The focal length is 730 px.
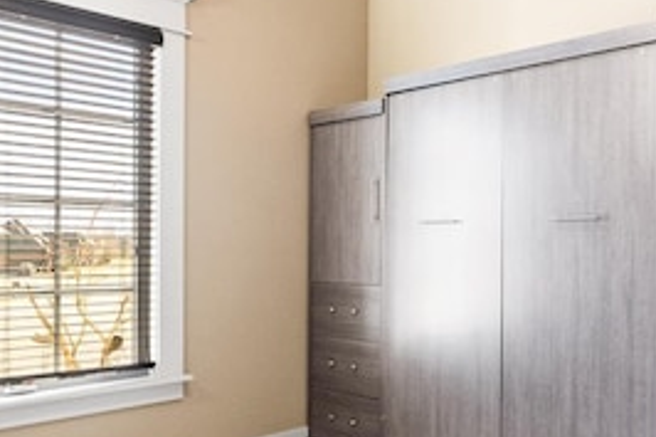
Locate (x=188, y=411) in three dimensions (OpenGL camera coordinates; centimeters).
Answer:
(-66, -95, -367)

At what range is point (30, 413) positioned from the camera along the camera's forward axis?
3.22m

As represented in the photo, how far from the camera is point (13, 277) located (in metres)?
3.26

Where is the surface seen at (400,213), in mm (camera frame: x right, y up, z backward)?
(373, 21, -3586)

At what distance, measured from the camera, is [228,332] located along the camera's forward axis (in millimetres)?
3837

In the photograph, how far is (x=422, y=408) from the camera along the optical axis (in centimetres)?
343

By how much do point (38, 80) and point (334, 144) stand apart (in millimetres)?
1454

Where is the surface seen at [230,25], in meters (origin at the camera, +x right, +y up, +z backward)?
(-0.47, 0.98, -3.90)

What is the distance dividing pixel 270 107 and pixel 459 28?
3.69 ft

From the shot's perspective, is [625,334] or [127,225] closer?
[625,334]

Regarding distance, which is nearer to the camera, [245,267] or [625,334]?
[625,334]

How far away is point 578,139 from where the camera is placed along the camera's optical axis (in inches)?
112

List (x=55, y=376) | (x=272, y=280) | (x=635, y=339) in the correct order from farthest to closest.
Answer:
(x=272, y=280), (x=55, y=376), (x=635, y=339)

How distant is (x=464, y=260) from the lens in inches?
128

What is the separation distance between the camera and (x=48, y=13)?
10.9ft

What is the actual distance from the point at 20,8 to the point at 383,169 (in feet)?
5.61

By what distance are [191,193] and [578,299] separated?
1.95m

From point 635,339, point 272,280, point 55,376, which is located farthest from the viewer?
point 272,280

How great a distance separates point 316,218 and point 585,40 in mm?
1837

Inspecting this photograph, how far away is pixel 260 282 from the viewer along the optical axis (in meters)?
3.97

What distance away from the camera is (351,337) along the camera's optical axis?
12.7ft

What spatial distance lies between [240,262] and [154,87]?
955 mm

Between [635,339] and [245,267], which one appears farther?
[245,267]
